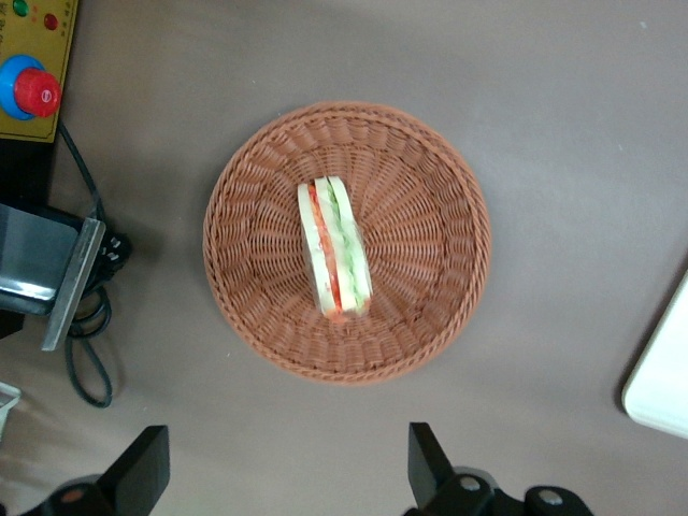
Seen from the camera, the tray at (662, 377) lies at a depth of 0.499 m.
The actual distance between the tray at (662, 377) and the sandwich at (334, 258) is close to 0.432 m.
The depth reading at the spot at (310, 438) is 0.530 m.
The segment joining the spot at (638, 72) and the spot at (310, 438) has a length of 0.558 m.
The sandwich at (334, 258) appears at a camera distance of 0.381 m.
